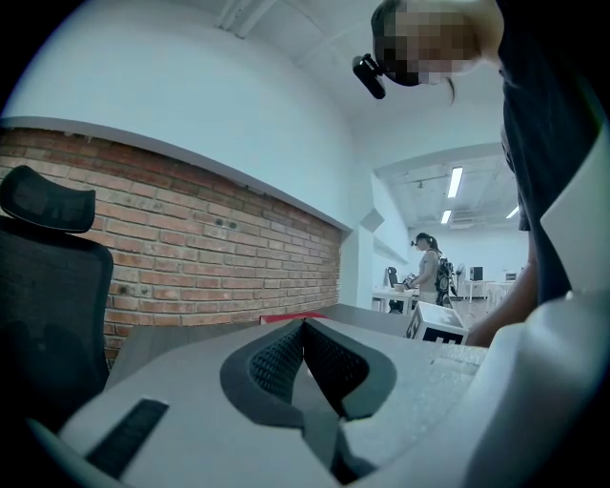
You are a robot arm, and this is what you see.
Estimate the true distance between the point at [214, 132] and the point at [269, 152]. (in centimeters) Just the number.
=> 31.1
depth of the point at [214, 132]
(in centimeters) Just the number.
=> 50.6
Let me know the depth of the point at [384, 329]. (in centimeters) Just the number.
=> 62.3
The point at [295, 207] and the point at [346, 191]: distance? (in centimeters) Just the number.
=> 63.6
